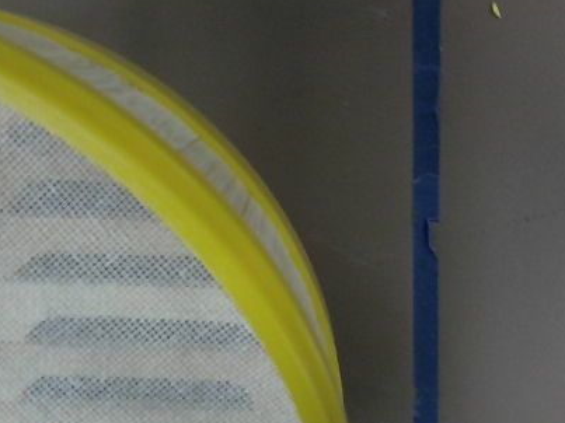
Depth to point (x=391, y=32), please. 24.7 centimetres
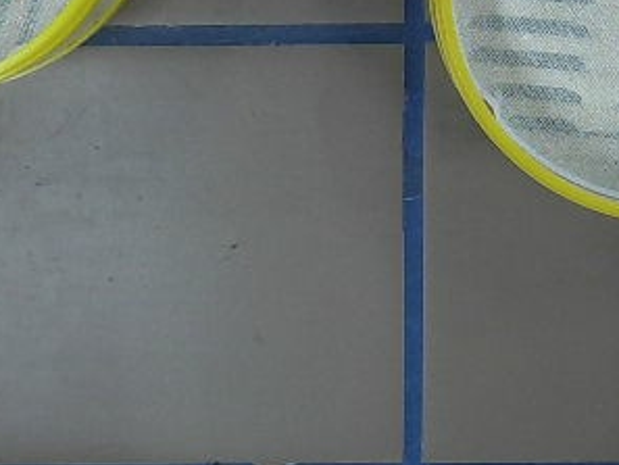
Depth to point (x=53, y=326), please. 53.0 centimetres
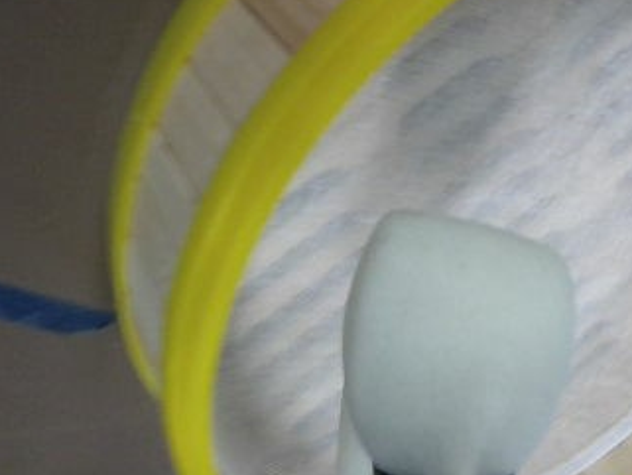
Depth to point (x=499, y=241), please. 15.3 centimetres
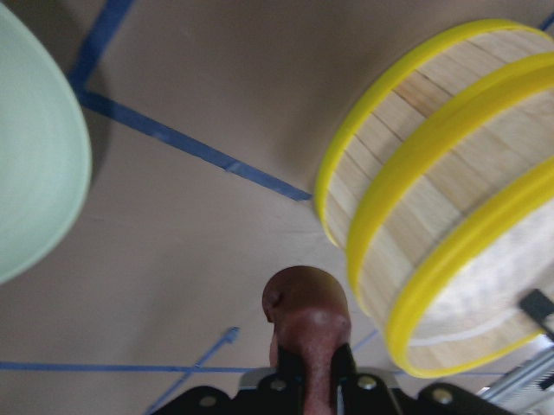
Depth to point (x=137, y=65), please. 20.3 centimetres
